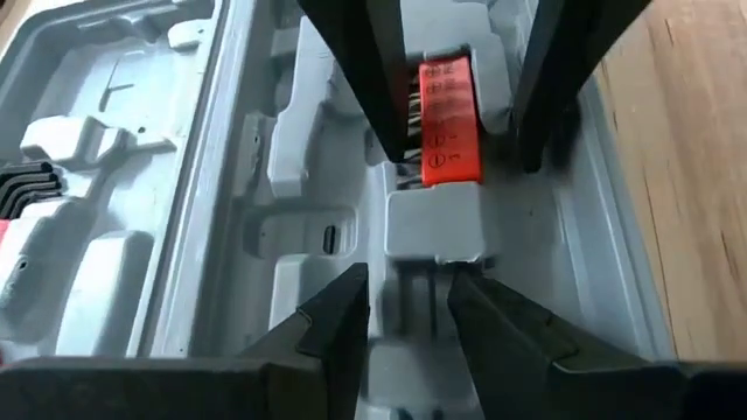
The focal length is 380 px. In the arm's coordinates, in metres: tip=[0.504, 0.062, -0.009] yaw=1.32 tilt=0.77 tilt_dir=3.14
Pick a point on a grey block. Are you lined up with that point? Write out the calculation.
Grey block: pixel (434, 222)
Where the gripper would land if lowered straight down: (411, 279)
Error right in the picture ≈ 0.010 m
Error up in the picture ≈ 0.011 m
Picture right, in the arm's axes = (cos(yaw), sin(yaw)) = (cos(1.32), sin(1.32)) = (0.248, 0.969)
Picture up, in the arm's axes = (-sin(yaw), cos(yaw)) = (-0.969, 0.248)
Move = error right · picture right + error up · picture up = 0.010 · (0.248, 0.969) + 0.011 · (-0.969, 0.248) = (-0.008, 0.012) m
Target = tip + move = (0.504, 0.062) + (-0.008, 0.012) = (0.496, 0.074) m
Distance to move = √((-0.008)² + 0.012²) = 0.014 m
Lined up (within 0.02 m)? 0.014 < 0.02, so yes
